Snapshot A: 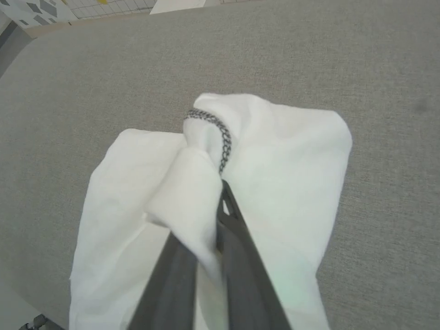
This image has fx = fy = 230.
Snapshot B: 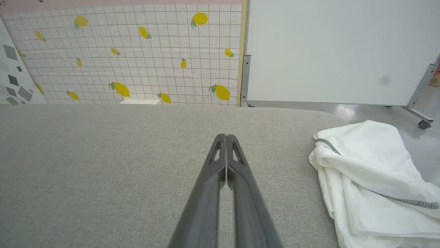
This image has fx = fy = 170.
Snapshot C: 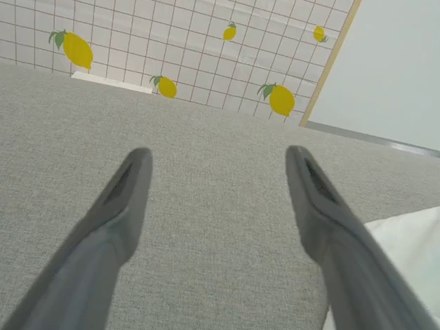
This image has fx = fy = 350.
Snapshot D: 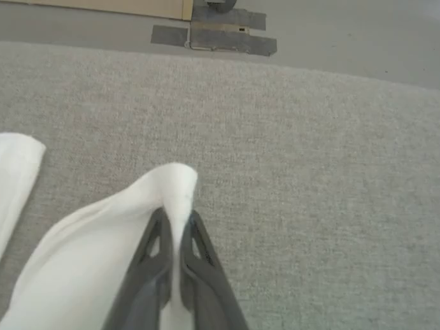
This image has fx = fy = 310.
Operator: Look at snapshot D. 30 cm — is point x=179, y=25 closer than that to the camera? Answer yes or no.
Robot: No.
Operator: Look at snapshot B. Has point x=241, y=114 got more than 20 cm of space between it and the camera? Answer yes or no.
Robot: Yes.
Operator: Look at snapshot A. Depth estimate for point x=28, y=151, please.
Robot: 30.9 cm.
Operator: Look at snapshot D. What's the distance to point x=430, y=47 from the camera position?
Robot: 74.1 cm.
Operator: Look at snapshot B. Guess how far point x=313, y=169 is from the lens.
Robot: 26.2 cm.
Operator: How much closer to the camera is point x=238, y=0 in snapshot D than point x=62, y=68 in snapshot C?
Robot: 23.6 cm.
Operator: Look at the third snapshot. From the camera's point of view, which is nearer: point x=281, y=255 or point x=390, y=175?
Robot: Point x=281, y=255.
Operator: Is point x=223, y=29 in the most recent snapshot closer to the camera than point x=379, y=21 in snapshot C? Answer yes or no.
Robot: Yes.
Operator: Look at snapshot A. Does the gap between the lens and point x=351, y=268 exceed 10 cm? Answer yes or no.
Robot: Yes.
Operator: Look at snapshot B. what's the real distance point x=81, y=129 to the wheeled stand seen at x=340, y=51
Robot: 123.7 cm.
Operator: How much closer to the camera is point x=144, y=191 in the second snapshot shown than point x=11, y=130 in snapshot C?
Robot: 9.3 cm.
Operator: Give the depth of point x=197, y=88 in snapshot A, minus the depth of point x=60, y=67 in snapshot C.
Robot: -67.2 cm.
